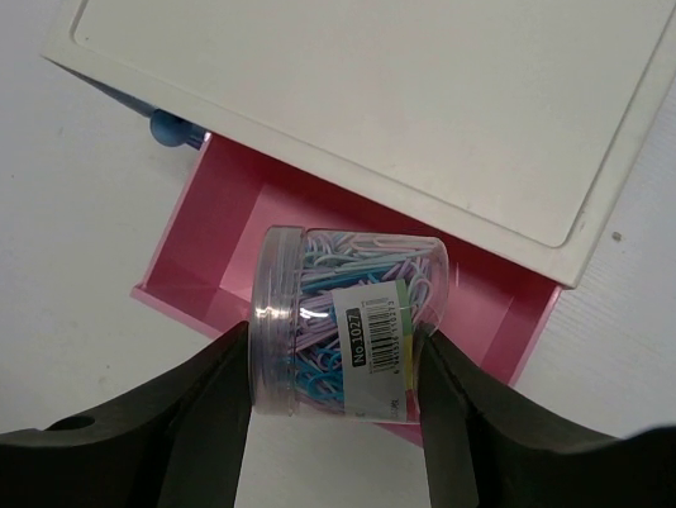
How far do the fingertips need to slide left or right to match up with the pink drawer at pixel (241, 193)? -> Left: 53 mm.
Along the direction of approach, how far does the pink drawer at pixel (241, 193) lie ahead of the tips? -> 106 mm.
